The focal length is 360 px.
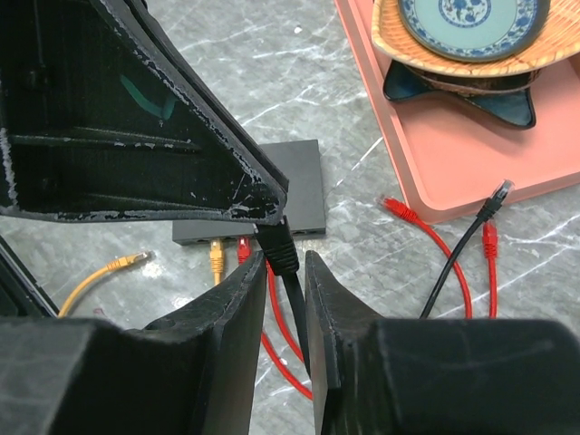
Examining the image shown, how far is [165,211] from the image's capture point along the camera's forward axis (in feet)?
0.384

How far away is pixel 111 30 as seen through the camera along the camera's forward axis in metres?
0.097

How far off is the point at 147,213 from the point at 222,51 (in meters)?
0.405

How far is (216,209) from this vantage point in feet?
0.403

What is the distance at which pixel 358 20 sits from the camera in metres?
0.409

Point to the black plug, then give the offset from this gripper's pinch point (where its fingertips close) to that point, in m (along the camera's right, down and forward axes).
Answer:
(280, 247), offset (-0.001, -0.006, -0.008)

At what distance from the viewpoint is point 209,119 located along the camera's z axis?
109 mm

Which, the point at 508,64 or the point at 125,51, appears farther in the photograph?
the point at 508,64

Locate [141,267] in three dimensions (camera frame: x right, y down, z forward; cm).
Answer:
(-16.9, 5.7, 38.8)

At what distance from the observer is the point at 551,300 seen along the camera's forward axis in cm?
34.6

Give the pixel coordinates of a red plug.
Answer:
(242, 249)

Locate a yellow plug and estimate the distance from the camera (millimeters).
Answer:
(217, 261), 367 millimeters

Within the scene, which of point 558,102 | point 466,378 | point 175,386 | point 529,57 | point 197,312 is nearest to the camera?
point 466,378

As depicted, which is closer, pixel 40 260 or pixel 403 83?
pixel 403 83

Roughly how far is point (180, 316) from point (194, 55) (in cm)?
45.6

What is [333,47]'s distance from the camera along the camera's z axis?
44.6 centimetres

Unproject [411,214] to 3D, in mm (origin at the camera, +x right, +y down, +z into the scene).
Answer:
(119, -1, 368)

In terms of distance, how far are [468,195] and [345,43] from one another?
24.2 cm

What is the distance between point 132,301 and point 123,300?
1.0 centimetres

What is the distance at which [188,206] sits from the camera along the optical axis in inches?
4.77
